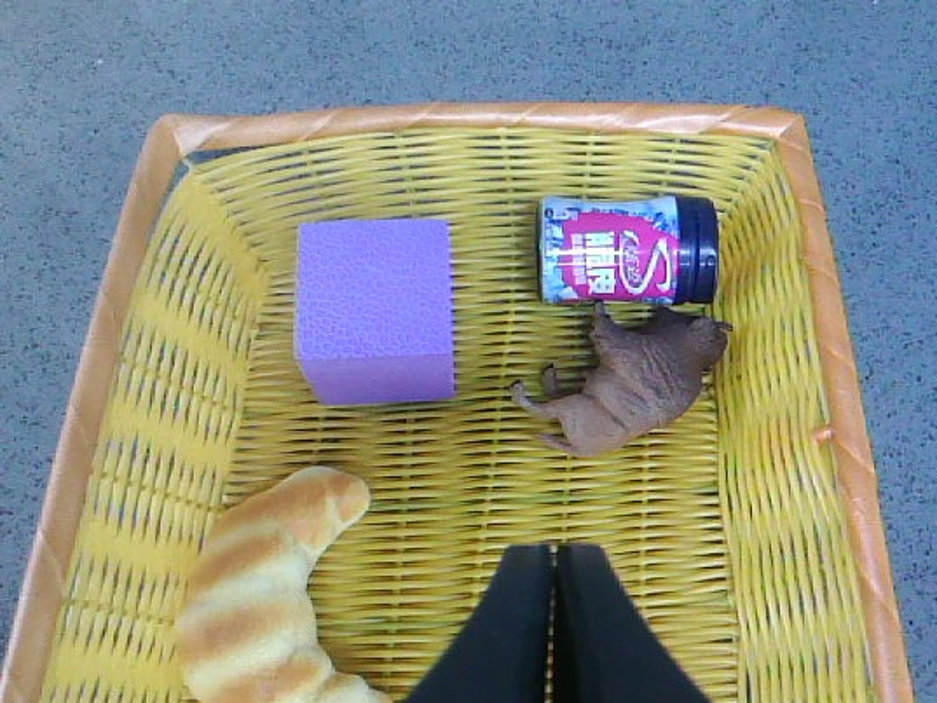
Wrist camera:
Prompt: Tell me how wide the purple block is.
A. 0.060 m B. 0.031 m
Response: A

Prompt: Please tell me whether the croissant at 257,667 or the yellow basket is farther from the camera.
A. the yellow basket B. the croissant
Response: A

